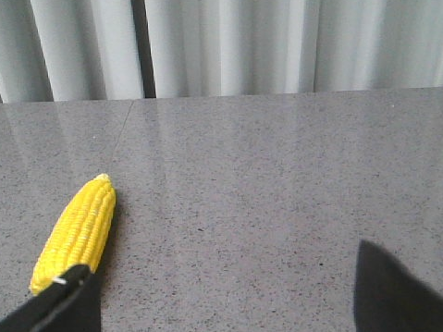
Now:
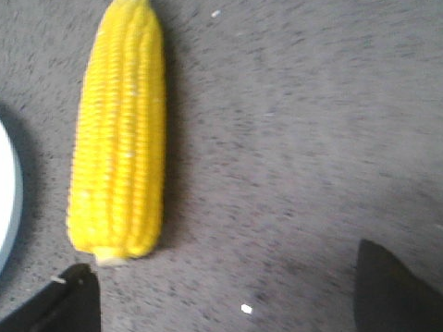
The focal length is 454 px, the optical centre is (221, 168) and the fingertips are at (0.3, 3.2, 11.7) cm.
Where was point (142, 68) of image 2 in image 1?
[102, 207]
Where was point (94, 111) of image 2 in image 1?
[69, 218]
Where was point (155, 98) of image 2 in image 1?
[105, 222]
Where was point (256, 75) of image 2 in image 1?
[167, 228]
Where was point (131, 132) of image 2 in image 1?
[89, 229]
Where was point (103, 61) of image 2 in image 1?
[80, 199]
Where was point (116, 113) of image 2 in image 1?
[82, 219]
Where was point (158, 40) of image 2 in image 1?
[114, 201]
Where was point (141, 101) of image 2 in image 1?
[98, 219]
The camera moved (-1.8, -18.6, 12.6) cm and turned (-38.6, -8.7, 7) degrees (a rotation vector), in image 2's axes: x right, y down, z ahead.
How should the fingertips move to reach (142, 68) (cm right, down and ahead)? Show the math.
Match in image 1: (102, 207)
Lens distortion: small
With the camera's turn undone = (102, 207) rotated by (38.6, 8.7, -7) degrees = (146, -116)
Disparity in y = -116 - 68 = -184 px
Pixels from centre = -116 - 168 = -284 px
Depth = (focal length * move down - pixels from centre * move ahead) / disparity = (454 * (-18.6) - (-284) * 12.6) / (-184) = (-8444.4 - (-3578.4)) / (-184) = -4866 / (-184) = 26.4 cm
Right of the camera = (x - centre x) * depth / focal length = (142 - 221) * 26.4 / 454 = -4.6 cm
Down from the camera = (y - centre y) * depth / focal length = (68 - 168) * 26.4 / 454 = -5.8 cm
Offset = (right, down, depth) - fingertips = (-4.6, -5.8, 26.4) - (0.3, 3.2, 11.7) = (-4.9, -9.0, 14.7) cm
Is that point where the fingertips would close? no
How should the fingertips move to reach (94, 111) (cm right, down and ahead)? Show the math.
Match in image 1: (69, 218)
Lens distortion: small
With the camera's turn undone = (69, 218) rotated by (38.6, 8.7, -7) degrees = (115, -96)
Disparity in y = -96 - 111 = -207 px
Pixels from centre = -96 - 168 = -264 px
Depth = (focal length * move down - pixels from centre * move ahead) / disparity = (454 * (-18.6) - (-264) * 12.6) / (-207) = (-8444.4 - (-3326.4)) / (-207) = -5118 / (-207) = 24.7 cm
Right of the camera = (x - centre x) * depth / focal length = (94 - 221) * 24.7 / 454 = -6.9 cm
Down from the camera = (y - centre y) * depth / focal length = (111 - 168) * 24.7 / 454 = -3.1 cm
Offset = (right, down, depth) - fingertips = (-6.9, -3.1, 24.7) - (0.3, 3.2, 11.7) = (-7.2, -6.3, 13.0) cm
Is that point where the fingertips would close? no
